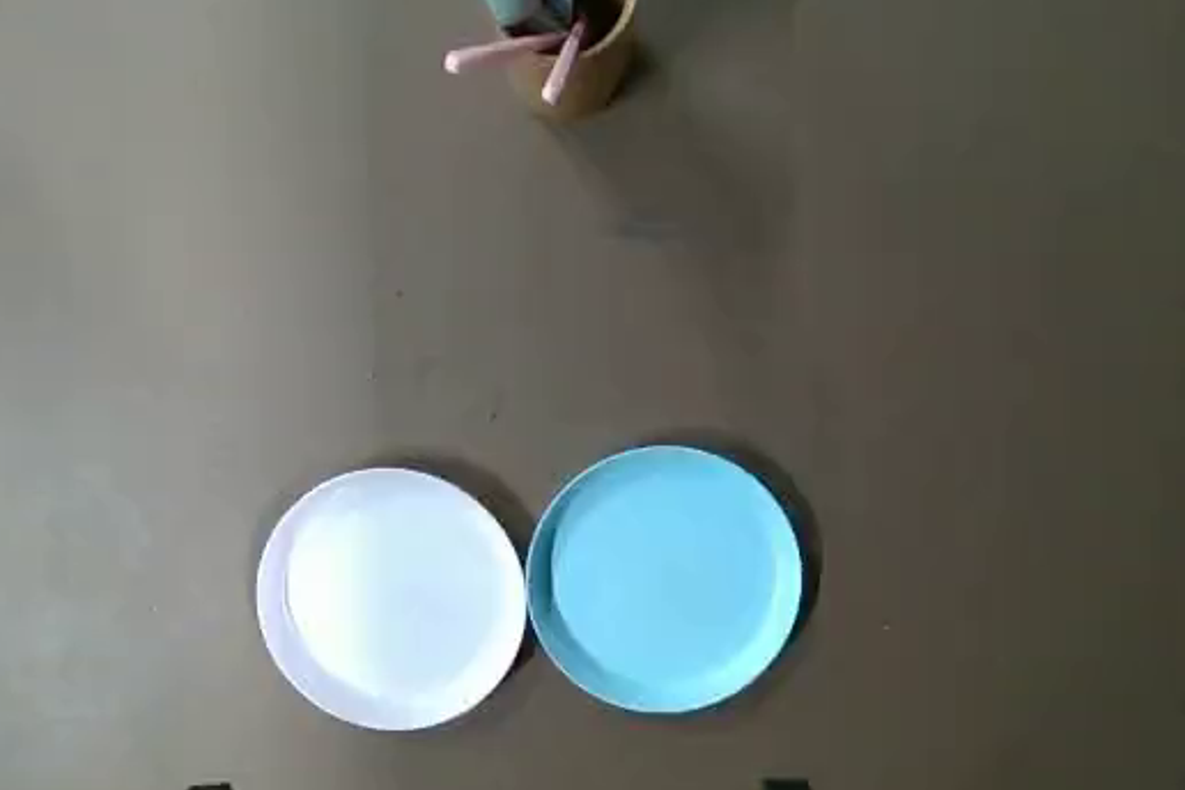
[request] Ignore everything else; how wide is the light-blue round lid? (in mm)
[reply] 186 millimetres
[request] Camera distance of the light-blue round lid? (in mm)
[reply] 605 millimetres
